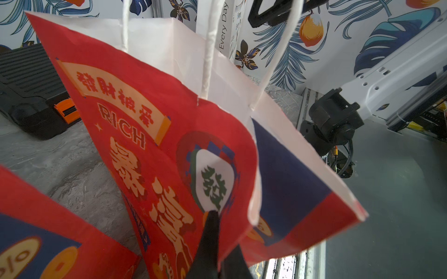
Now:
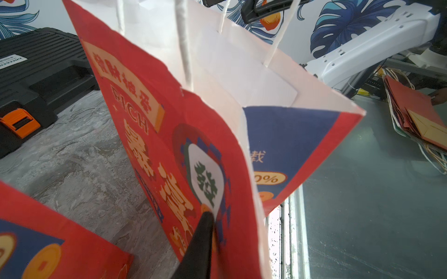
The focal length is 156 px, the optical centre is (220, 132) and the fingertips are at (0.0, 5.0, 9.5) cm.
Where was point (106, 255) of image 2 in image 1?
[116, 256]
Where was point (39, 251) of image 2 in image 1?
[59, 253]
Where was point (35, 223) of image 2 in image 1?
[58, 226]
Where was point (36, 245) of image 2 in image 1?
[57, 247]
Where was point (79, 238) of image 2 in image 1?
[95, 241]
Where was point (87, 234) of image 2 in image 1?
[102, 238]
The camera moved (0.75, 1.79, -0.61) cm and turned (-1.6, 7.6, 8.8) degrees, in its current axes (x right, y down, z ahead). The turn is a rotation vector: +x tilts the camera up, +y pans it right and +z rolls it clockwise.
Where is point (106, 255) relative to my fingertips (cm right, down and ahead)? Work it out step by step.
In image 1: (116, 256)
Lens distortion: small
Corrected for the turn = (116, 256) rotated by (1.6, -7.6, -8.8) degrees = (109, 277)
Disparity in y = 277 − 255 = 22 px
Pixels from centre = 277 − 132 = 145 px
Depth = (focal length × move down − pixels from centre × move ahead) / disparity = (156 × 1.79 − 145 × (-0.61)) / 22 = (279.24 − (-88.45)) / 22 = 367.69 / 22 = 16.7 cm
Right of the camera ≈ -12.1 cm
Down from the camera ≈ 12.4 cm
From the fingertips = (right, down, depth) − fingertips = (-12.1, 12.4, 16.7) − (0.0, 5.0, 9.5) = (-12.1, 7.4, 7.2) cm
Between the fingers? no
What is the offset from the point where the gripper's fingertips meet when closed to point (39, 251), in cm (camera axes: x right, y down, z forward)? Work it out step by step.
In image 1: (59, 253)
Lens distortion: small
Corrected for the turn = (59, 253) rotated by (1.6, -7.6, -8.8) degrees = (39, 292)
Disparity in y = 292 − 251 = 41 px
Pixels from centre = 292 − 132 = 160 px
Depth = (focal length × move down − pixels from centre × move ahead) / disparity = (156 × 1.79 − 160 × (-0.61)) / 41 = (279.24 − (-97.6)) / 41 = 376.84 / 41 = 9.2 cm
Right of the camera ≈ -10.6 cm
Down from the camera ≈ 6.6 cm
From the fingertips = (right, down, depth) − fingertips = (-10.6, 6.6, 9.2) − (0.0, 5.0, 9.5) = (-10.6, 1.6, -0.3) cm
Between the fingers? no
